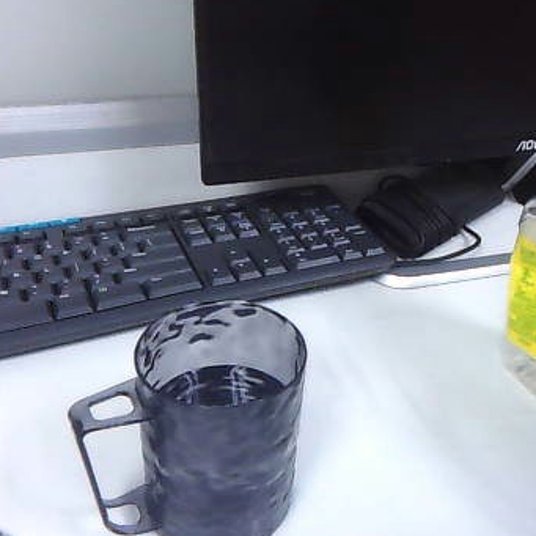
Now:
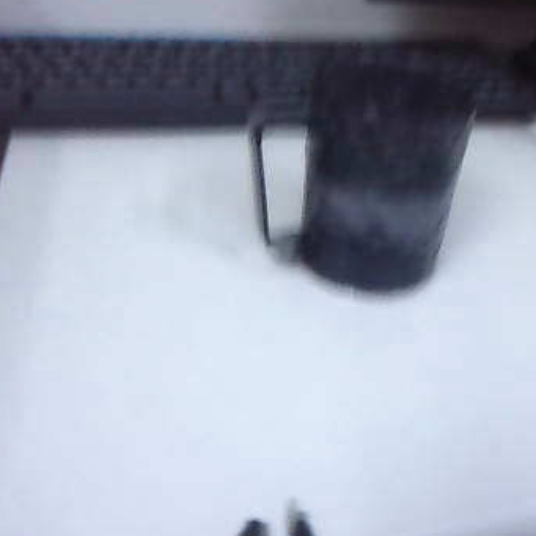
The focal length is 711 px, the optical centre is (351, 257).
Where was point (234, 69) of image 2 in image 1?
[73, 266]
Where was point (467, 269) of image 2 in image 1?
[323, 491]
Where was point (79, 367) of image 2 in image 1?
out of view
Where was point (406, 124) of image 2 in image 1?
[232, 411]
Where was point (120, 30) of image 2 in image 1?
out of view
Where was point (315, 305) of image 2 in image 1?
out of view
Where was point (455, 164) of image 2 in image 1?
[291, 421]
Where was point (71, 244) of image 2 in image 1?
out of view
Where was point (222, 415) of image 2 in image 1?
out of view
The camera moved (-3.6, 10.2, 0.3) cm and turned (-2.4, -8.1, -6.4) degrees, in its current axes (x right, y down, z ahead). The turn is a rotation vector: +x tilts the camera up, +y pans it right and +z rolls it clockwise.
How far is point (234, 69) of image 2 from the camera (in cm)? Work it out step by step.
Match in image 1: (73, 266)
Lens distortion: small
Without the rotation = (73, 266) rotated by (2.4, 8.1, 6.4) degrees = (185, 212)
Shift in y = 212 - 69 = 143 px
Pixels from centre = 212 - 257 = -45 px
Depth = (focal length * move down - pixels from centre * move ahead) / shift = (711 * 10.2 - (-45) * 0.3) / 143 = (7252.2 - (-13.5)) / 143 = 7265.7 / 143 = 50.8 cm
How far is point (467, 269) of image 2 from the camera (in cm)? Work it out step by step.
Match in image 1: (323, 491)
Lens distortion: small
Without the rotation = (323, 491) rotated by (2.4, 8.1, 6.4) degrees = (399, 460)
Shift in y = 460 - 269 = 191 px
Pixels from centre = 460 - 257 = 203 px
Depth = (focal length * move down - pixels from centre * move ahead) / shift = (711 * 10.2 - 203 * 0.3) / 191 = (7252.2 - 60.9) / 191 = 7191.3 / 191 = 37.7 cm
